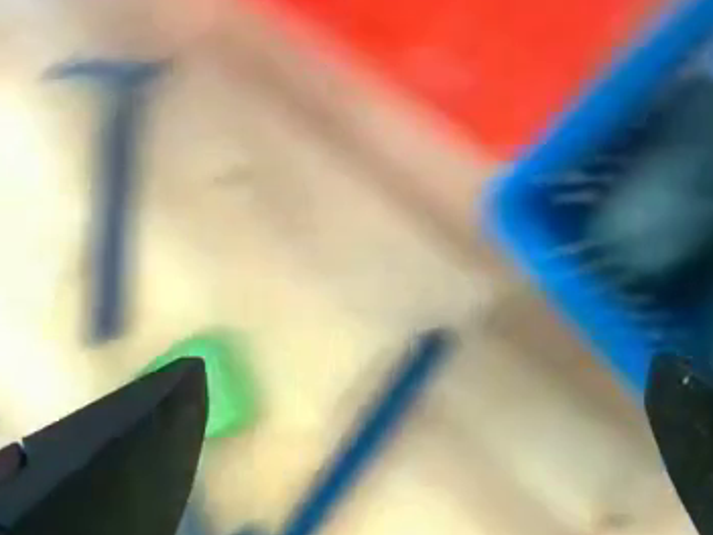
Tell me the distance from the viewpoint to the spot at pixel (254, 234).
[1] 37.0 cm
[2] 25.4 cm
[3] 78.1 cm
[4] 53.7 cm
[2]

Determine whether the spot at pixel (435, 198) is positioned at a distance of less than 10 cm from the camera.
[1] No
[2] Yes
[1]

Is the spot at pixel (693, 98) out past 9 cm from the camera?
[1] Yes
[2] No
[1]

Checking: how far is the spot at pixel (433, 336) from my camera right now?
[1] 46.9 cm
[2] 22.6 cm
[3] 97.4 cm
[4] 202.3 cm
[2]

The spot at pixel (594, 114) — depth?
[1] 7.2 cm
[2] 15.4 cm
[2]

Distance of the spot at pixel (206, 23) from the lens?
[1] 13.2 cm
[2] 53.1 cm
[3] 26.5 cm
[3]

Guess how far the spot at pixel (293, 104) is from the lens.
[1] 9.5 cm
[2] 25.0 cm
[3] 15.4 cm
[2]

